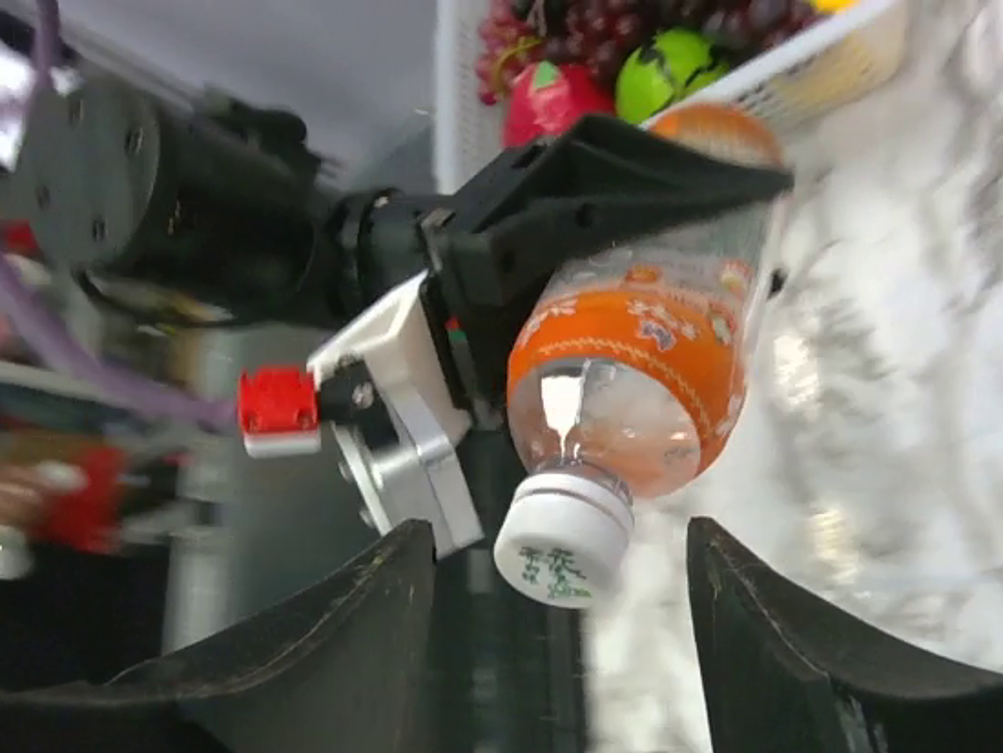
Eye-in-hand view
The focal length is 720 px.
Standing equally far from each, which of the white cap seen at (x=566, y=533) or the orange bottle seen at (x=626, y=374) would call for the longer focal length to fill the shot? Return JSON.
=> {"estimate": "the white cap"}
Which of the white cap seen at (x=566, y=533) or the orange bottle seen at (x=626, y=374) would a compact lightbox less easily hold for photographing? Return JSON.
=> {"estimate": "the orange bottle"}
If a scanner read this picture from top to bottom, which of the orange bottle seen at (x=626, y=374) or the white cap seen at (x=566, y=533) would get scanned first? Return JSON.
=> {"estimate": "the orange bottle"}
